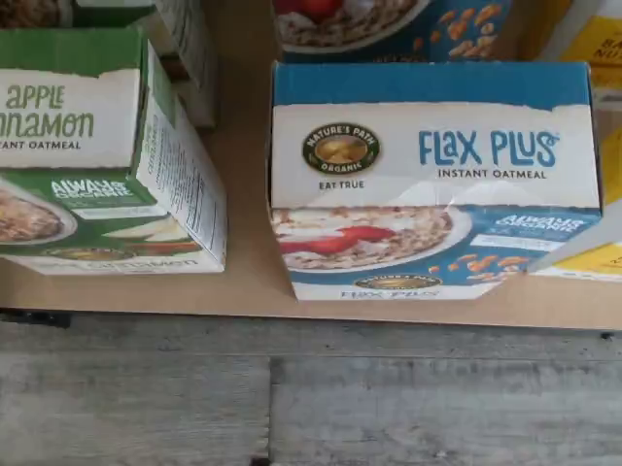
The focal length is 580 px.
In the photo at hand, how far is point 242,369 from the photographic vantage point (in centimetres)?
48.2

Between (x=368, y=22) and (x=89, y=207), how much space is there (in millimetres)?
165

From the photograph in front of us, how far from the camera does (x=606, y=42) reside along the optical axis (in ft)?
1.109

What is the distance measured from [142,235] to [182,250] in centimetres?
4.1

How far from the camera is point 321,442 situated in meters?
0.468

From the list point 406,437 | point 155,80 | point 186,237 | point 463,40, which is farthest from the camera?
point 406,437

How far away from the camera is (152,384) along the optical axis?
48.2cm

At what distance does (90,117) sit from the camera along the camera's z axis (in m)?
0.228

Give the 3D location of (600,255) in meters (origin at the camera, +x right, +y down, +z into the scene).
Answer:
(0.152, 0.007, 0.319)

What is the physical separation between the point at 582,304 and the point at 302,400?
0.224 meters

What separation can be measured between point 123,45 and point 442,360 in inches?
13.69

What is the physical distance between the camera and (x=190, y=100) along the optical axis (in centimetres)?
38.8

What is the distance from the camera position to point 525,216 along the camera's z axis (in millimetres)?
221

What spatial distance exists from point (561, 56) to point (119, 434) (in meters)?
0.426

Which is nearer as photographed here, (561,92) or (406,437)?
(561,92)

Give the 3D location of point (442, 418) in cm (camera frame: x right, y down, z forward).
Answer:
(9.8, 14.0, 46.9)

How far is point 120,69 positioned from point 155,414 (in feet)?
1.067

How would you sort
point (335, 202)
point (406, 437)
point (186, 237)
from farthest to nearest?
point (406, 437) → point (186, 237) → point (335, 202)

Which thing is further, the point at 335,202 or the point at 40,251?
the point at 40,251

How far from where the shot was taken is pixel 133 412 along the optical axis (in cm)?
47.9

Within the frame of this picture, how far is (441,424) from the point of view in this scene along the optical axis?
46.8 cm

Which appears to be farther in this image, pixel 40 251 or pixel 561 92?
pixel 40 251

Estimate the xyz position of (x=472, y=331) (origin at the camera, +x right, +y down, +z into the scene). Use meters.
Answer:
(0.126, 0.072, 0.480)
